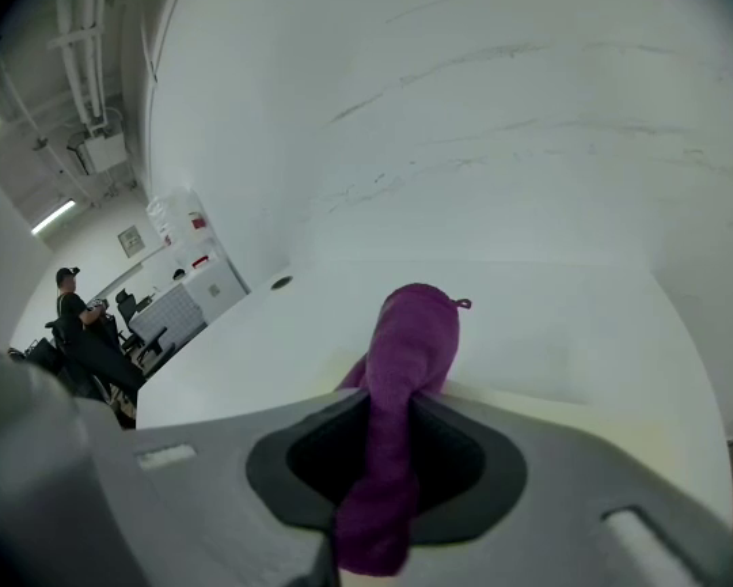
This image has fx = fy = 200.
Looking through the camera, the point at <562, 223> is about 21.9 cm away.
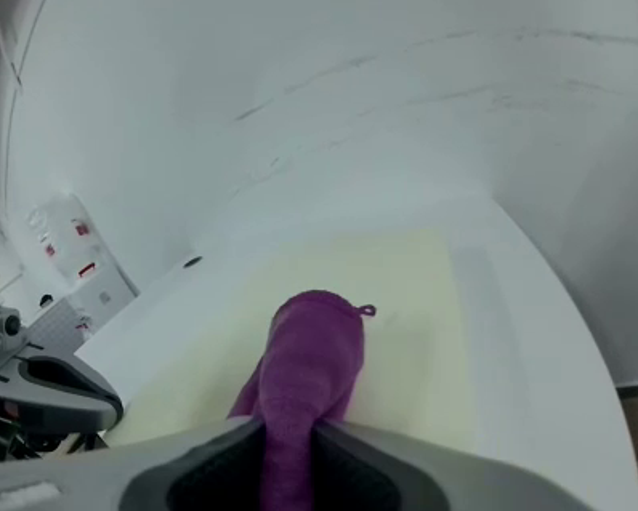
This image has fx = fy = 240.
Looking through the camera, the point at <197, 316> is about 40.1 cm away.
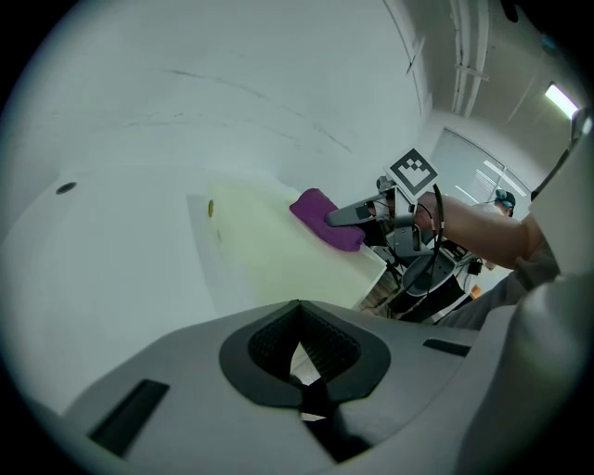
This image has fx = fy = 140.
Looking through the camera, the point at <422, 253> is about 17.4 cm away.
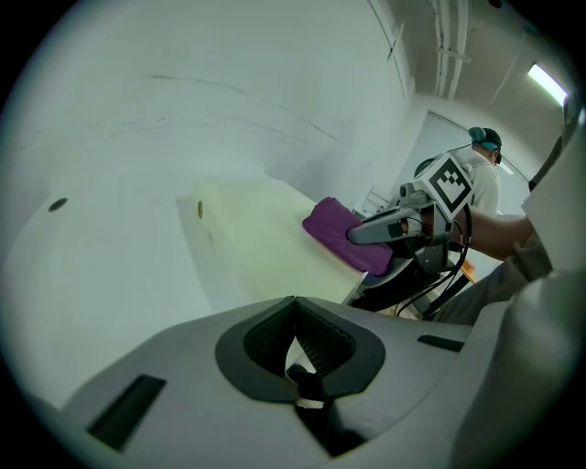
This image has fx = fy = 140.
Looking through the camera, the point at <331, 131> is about 79.6 cm away.
